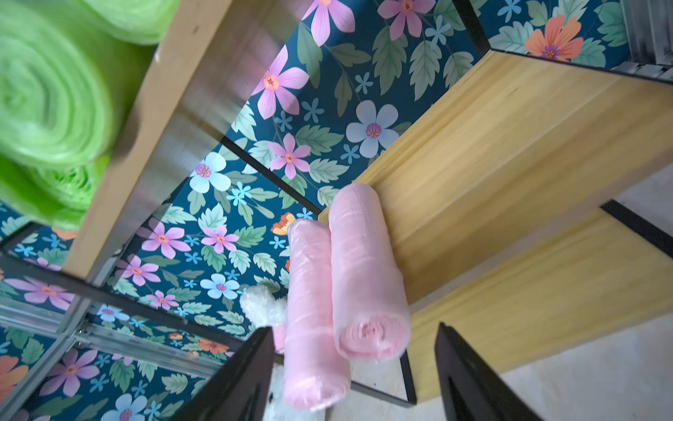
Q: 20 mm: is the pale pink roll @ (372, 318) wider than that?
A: yes
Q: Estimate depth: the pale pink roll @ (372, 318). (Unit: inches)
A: about 5.0 in
